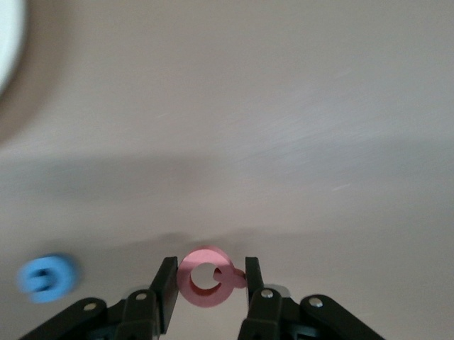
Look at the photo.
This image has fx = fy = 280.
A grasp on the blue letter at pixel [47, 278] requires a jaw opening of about 4 centimeters.
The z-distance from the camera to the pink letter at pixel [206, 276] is 21 centimeters.
